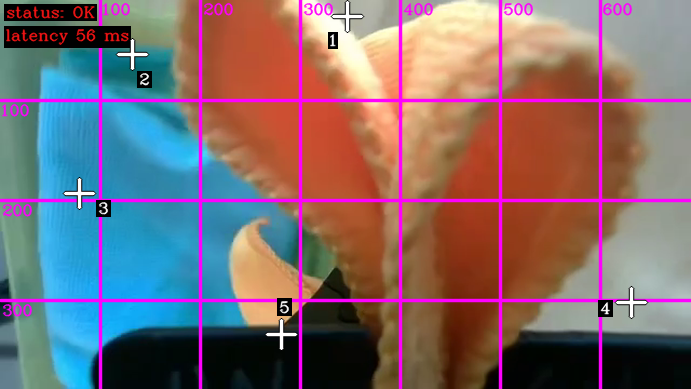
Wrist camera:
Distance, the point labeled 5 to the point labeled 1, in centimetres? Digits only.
22
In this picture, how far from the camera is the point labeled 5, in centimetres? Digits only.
4
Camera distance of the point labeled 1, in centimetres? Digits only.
21
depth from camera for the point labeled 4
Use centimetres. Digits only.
30
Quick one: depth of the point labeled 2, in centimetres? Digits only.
19
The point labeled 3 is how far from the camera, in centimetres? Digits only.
17
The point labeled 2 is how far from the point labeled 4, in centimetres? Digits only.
41
